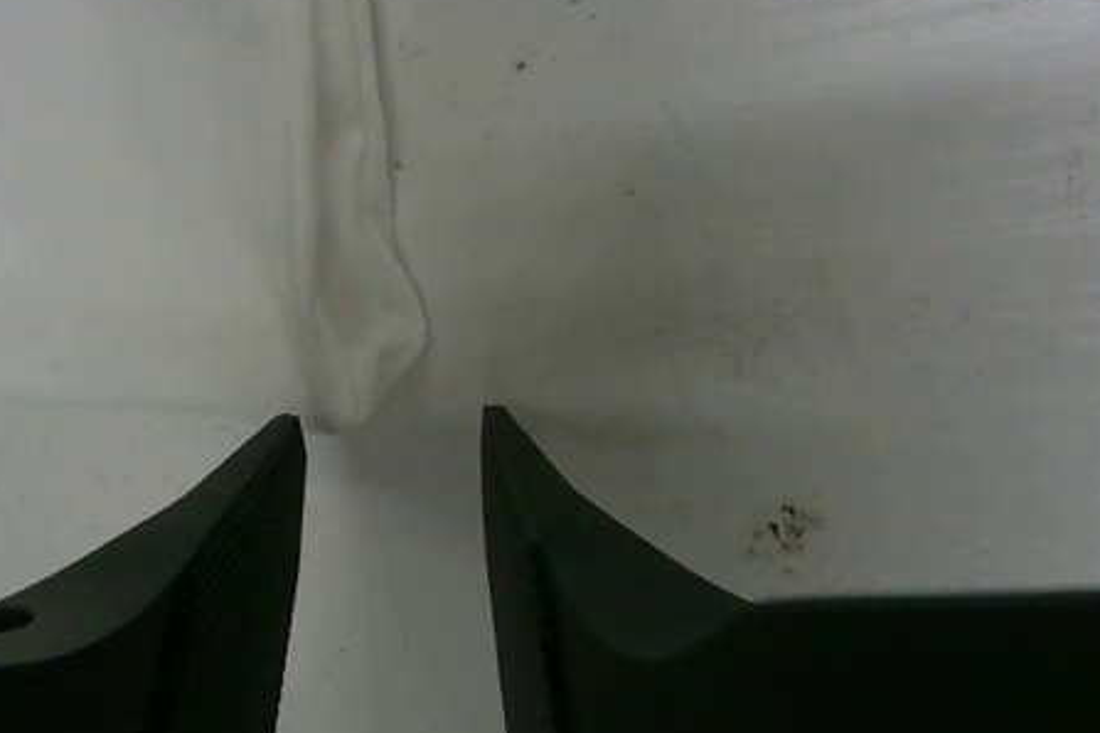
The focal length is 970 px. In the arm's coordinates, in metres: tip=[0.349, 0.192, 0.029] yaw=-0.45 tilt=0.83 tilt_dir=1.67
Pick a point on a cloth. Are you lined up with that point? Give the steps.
Cloth: pixel (6, 94)
Where the gripper would land if lowered straight down: (427, 411)
Error right in the picture ≈ -0.091 m
Error up in the picture ≈ 0.054 m
Picture right, in the arm's axes = (cos(yaw), sin(yaw)) = (cos(-0.45), sin(-0.45)) = (0.900, -0.435)
Picture up, in the arm's axes = (-sin(yaw), cos(yaw)) = (0.435, 0.900)
Move = error right × picture right + error up × picture up = -0.091 × (0.900, -0.435) + 0.054 × (0.435, 0.900) = (-0.058, 0.088) m
Target = tip + move = (0.349, 0.192) + (-0.058, 0.088) = (0.291, 0.280) m
Length of the move = √((-0.058)² + 0.088²) = 0.105 m
Lined up (within 0.02 m)? 0.105 ≥ 0.02, so no
